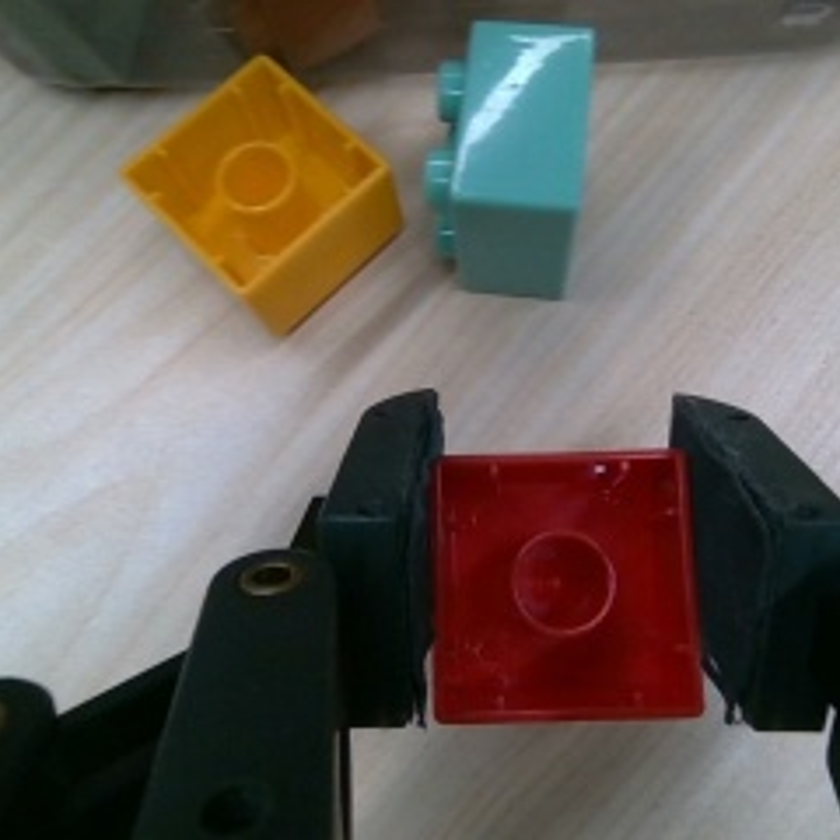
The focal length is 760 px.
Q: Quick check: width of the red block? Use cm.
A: 2.9
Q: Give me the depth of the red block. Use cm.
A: 8.7
